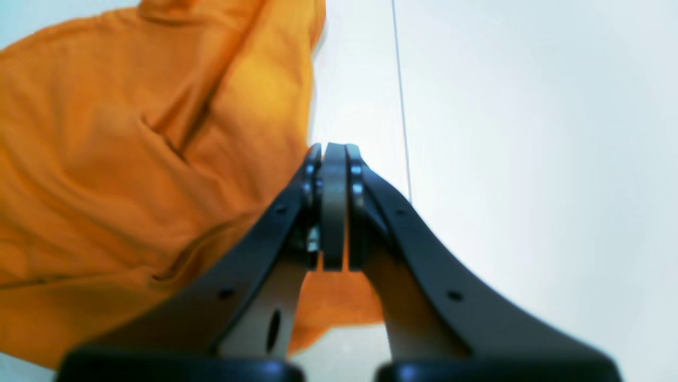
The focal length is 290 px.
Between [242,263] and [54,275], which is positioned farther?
[54,275]

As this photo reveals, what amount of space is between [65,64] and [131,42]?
47 millimetres

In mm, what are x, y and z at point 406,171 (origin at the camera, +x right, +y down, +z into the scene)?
(45, -14, 197)

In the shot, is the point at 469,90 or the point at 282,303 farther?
the point at 469,90

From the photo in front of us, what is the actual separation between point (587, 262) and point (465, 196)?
0.09 m

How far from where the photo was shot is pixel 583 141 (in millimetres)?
194

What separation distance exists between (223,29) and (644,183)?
0.29m

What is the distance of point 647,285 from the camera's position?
0.602ft

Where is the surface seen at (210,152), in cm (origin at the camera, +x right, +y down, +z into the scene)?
(-8.0, -2.4, 17.8)

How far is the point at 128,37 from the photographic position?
19.4 centimetres

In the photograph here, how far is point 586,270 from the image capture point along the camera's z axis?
186 millimetres

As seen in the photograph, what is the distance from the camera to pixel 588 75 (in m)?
0.20

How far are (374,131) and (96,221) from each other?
0.597 feet

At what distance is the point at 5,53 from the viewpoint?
189 mm

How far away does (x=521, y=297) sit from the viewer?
0.609ft

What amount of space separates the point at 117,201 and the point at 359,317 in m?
0.17

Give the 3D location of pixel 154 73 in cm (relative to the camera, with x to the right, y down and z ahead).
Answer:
(-11.9, -7.6, 18.5)

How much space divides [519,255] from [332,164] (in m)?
0.16

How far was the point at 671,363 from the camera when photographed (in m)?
0.18

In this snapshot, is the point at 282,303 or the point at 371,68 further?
the point at 371,68

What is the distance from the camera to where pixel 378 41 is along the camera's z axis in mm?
205
